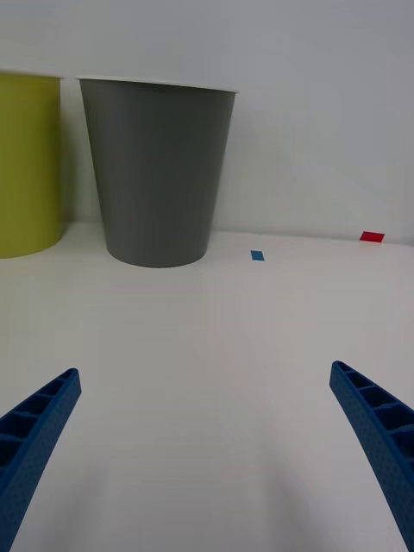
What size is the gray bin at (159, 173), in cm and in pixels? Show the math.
Real size ≈ 22.6 cm
Opposite edges: (137, 264), (156, 83)
Apparent size = √((156 − 137)² + (264 − 83)²) = 182 px
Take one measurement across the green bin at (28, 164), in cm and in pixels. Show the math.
Real size ≈ 22.7 cm
Opposite edges: (32, 74), (32, 254)
Apparent size = 254 − 74 = 180 px
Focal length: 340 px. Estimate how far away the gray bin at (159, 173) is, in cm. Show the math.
Distance from the camera = focal length × real size ÷ apparent size = 340 × 22.6 ÷ 182 = 42.2 cm
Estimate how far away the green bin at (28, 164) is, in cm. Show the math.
Distance from the camera = focal length × real size ÷ apparent size = 340 × 22.7 ÷ 180 = 42.9 cm
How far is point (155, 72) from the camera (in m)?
0.506
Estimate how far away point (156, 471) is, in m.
0.217
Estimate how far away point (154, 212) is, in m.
0.430
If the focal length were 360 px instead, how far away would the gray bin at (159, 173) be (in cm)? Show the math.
Distance from the camera = focal length × real size ÷ apparent size = 360 × 22.6 ÷ 182 = 44.7 cm
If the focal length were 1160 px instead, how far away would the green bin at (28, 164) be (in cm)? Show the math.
Distance from the camera = focal length × real size ÷ apparent size = 1160 × 22.7 ÷ 180 = 146.3 cm
